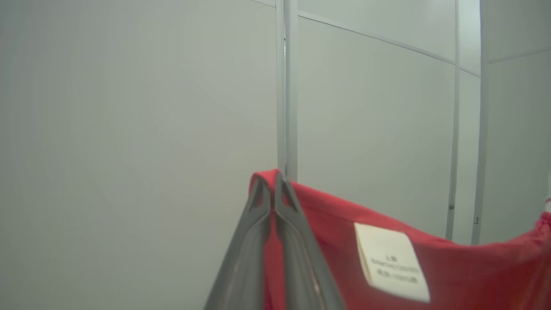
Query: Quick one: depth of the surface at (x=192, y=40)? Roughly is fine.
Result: 0.53m
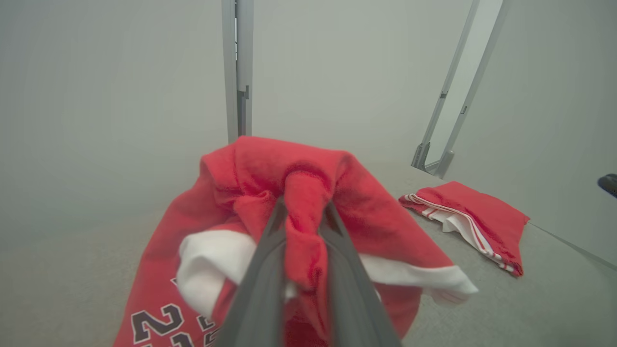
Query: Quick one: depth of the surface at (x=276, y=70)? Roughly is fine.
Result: 0.63m
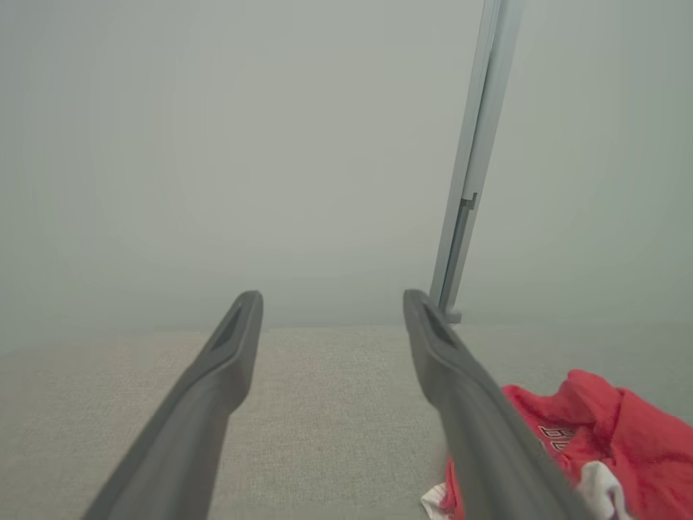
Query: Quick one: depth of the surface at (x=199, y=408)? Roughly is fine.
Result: 0.07m
